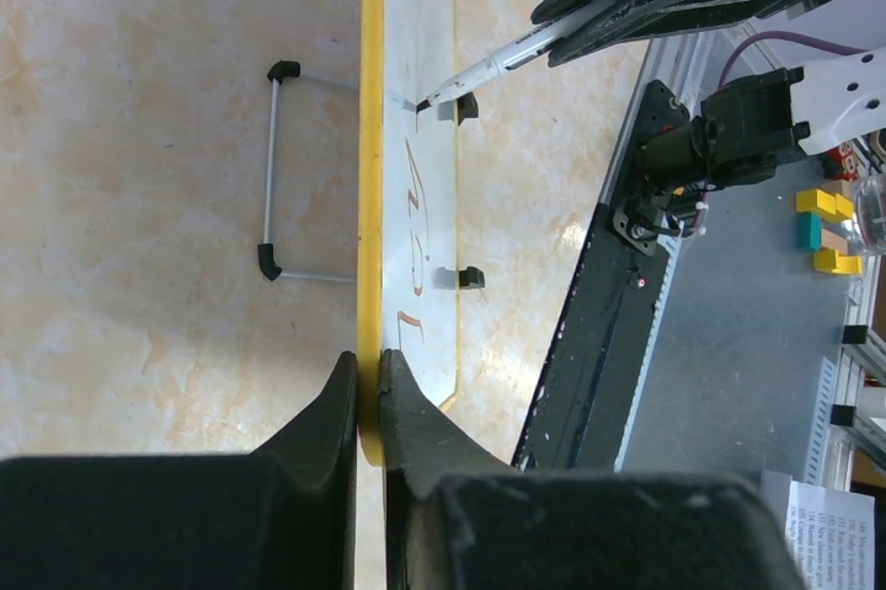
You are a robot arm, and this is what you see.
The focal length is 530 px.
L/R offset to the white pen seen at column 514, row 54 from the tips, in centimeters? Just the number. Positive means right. 5.5
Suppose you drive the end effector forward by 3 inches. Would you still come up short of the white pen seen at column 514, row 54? Yep
